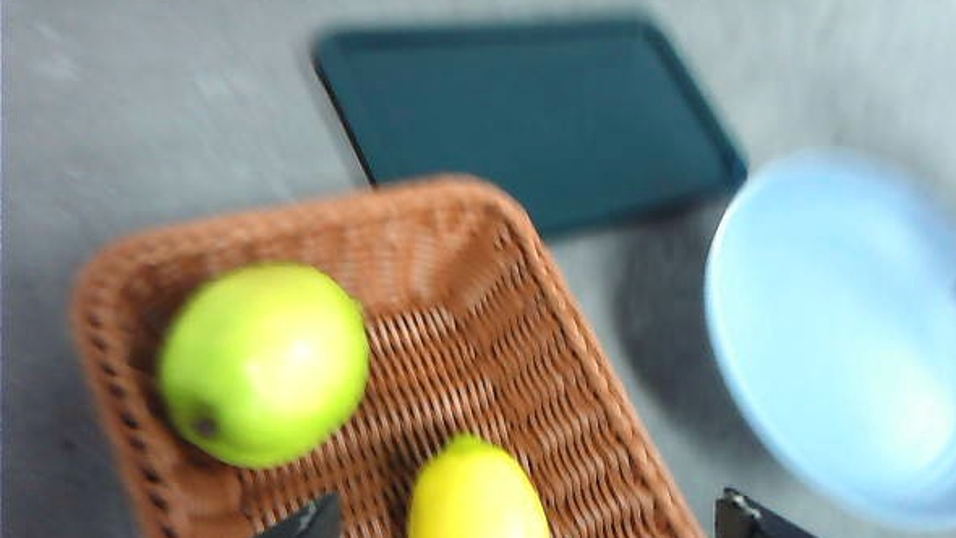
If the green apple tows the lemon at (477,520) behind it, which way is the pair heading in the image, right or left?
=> left
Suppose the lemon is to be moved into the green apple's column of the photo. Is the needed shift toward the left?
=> yes
